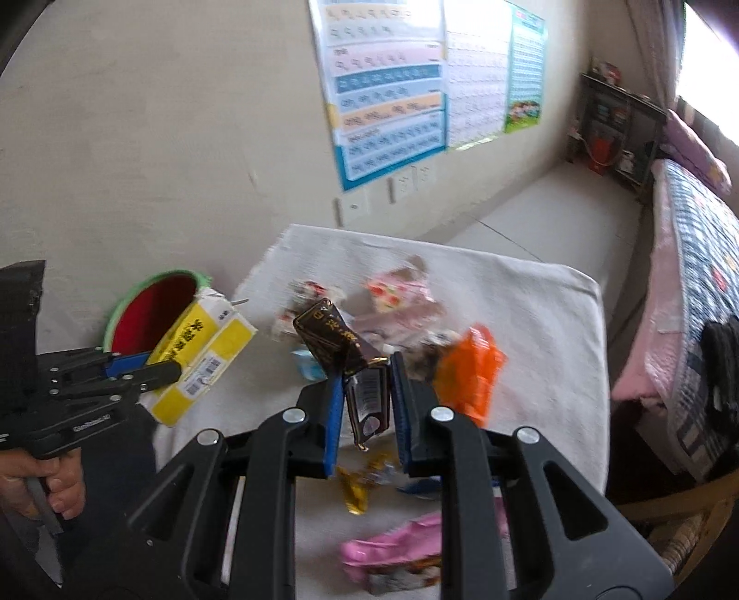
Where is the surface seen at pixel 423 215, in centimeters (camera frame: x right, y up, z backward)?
(18.9, 25.3, -92.9)

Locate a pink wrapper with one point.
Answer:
[393, 545]

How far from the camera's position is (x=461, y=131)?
794 millimetres

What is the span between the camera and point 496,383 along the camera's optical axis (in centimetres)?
28.3

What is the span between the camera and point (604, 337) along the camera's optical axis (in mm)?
298

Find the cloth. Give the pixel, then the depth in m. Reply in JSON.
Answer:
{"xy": [531, 313], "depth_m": 0.334}

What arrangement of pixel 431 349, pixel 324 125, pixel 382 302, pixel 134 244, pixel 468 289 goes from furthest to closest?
1. pixel 324 125
2. pixel 134 244
3. pixel 468 289
4. pixel 382 302
5. pixel 431 349

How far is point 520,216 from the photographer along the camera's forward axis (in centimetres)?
118.2

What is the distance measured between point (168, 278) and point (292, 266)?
0.843 ft

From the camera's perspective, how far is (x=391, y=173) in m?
0.731

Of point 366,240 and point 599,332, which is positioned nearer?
point 599,332

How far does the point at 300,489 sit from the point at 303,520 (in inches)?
1.39

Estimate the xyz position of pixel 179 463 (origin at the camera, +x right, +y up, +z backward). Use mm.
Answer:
(-47, -43, -49)

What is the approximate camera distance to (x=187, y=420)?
0.277 m

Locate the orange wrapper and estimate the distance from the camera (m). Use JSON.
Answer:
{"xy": [467, 369], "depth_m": 0.237}

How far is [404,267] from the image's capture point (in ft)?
1.351

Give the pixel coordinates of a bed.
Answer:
[698, 276]

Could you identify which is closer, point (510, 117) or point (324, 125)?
point (324, 125)

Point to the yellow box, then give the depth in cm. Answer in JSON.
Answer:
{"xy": [203, 351], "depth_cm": 19.3}

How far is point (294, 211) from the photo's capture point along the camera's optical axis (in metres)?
0.620

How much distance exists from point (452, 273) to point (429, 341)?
0.482ft

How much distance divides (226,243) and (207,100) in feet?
1.002

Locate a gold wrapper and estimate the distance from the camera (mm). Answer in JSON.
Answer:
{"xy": [354, 489], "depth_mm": 198}
